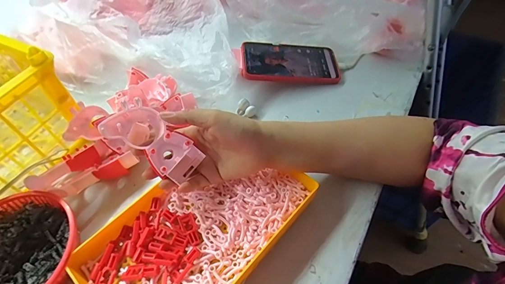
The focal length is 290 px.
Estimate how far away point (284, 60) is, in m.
0.473
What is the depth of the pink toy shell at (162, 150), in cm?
31.3
